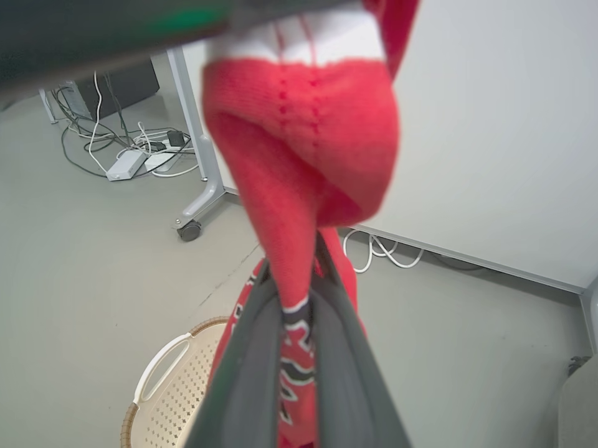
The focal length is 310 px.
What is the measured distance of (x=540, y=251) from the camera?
0.597 m

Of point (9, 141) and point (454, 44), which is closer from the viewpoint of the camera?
point (454, 44)

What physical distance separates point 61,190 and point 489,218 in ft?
4.492

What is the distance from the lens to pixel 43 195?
42.96 inches

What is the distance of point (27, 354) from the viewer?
0.630 meters

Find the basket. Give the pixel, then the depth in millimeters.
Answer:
[171,380], 466 millimeters

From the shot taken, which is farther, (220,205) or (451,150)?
(220,205)

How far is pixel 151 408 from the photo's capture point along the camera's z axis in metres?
0.432

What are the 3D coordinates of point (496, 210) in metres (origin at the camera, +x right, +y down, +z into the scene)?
(0.388, -0.026, 0.588)

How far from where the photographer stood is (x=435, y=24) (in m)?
0.454

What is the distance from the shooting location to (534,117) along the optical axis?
0.466 metres

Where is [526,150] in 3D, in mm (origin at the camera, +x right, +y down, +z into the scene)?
(385, -124, 501)

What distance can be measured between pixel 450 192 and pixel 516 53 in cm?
26.1

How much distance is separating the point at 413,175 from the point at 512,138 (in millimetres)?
182

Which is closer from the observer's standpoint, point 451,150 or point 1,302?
point 451,150

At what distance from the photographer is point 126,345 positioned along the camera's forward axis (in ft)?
2.105

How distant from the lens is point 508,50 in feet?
1.412

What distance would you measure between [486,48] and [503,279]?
536mm
